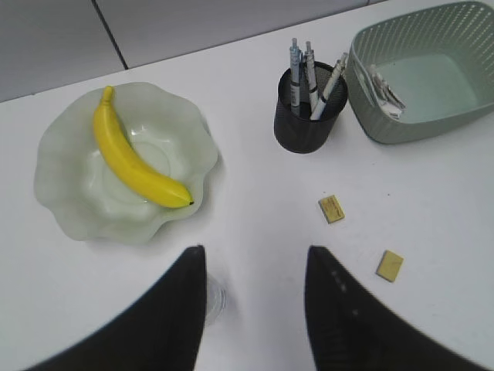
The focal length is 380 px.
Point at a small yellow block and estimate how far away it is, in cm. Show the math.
Location: (390, 264)
Edge pixels: (384, 278), (395, 253)
Size in pixels = √((395 − 384)² + (278 − 253)²) = 27 px
Physical size ≈ 3.4 cm
Depth = focal length × physical size ÷ size in pixels = 380 × 3.4 ÷ 27 = 47.9 cm
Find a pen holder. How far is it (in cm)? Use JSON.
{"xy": [301, 134], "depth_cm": 47.2}
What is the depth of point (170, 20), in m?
0.509
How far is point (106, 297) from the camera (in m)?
0.457
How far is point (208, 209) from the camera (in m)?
0.495
